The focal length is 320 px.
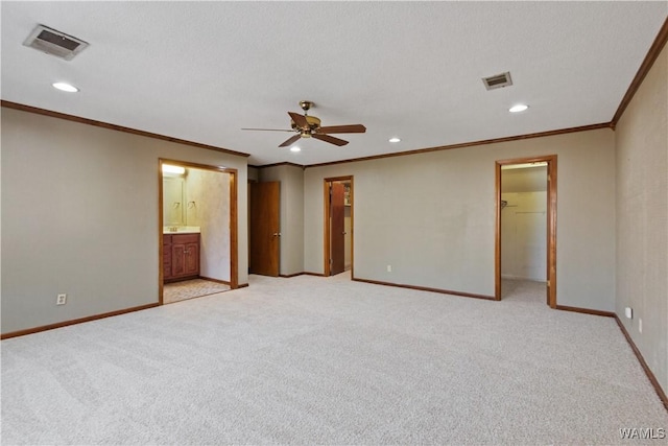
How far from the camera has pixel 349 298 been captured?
4.97 metres

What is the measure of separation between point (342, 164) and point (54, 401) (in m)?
5.34

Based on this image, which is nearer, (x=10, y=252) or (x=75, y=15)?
(x=75, y=15)

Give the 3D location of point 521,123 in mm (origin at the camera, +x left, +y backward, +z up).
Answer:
(-2293, -3961, 1214)

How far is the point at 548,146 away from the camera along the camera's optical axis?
4383mm

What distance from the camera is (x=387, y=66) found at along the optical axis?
8.11ft

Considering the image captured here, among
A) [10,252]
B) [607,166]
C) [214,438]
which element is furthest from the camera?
[607,166]

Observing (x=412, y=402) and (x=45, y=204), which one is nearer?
(x=412, y=402)

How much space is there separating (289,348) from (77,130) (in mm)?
3499

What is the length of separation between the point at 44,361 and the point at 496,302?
517 centimetres

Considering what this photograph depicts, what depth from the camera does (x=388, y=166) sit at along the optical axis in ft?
19.2

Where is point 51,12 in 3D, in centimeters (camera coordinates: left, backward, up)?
(159, -182, 119)

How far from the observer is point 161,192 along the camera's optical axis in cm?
457

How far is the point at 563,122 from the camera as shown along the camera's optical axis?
3.93 metres

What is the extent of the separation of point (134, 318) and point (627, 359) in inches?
201

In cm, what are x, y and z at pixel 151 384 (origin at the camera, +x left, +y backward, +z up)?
(132, -234, -117)

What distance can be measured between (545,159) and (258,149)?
168 inches

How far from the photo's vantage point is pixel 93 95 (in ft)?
10.0

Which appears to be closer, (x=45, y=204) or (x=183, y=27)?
(x=183, y=27)

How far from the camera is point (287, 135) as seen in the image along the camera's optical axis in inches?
175

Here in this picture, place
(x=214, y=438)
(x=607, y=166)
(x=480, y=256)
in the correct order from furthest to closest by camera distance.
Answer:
(x=480, y=256) > (x=607, y=166) > (x=214, y=438)

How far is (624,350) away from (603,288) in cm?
137

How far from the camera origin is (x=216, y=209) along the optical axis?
6.14m
